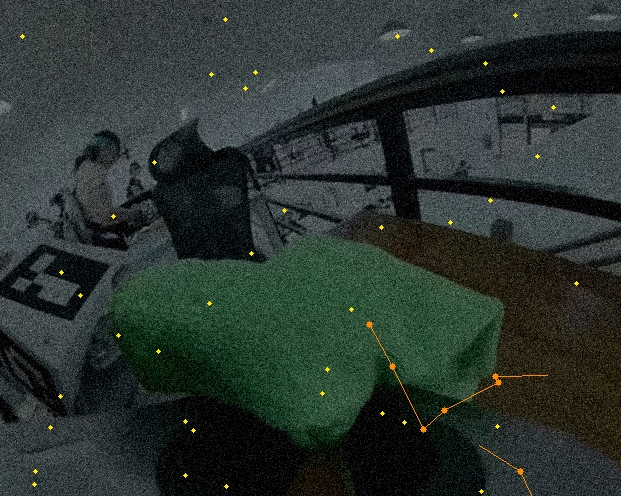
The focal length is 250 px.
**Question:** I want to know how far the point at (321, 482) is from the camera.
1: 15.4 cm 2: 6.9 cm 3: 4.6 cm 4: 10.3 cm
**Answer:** 1

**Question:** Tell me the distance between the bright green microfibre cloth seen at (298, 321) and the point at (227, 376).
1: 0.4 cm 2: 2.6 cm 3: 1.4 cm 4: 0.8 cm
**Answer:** 2

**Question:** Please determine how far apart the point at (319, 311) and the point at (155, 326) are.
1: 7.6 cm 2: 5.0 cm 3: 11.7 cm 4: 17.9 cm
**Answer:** 2

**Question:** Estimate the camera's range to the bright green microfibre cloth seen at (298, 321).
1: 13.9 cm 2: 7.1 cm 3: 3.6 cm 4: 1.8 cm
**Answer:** 2

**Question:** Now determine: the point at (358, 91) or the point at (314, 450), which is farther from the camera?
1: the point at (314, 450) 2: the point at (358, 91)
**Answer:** 2

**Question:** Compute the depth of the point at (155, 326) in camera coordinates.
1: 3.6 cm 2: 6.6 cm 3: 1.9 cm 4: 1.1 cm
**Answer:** 2

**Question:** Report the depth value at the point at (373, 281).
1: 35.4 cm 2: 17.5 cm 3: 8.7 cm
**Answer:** 3

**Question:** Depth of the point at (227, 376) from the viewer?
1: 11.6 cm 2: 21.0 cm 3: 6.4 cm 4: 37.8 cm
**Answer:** 3

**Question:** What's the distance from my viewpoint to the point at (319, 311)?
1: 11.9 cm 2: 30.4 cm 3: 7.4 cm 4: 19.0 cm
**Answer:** 3

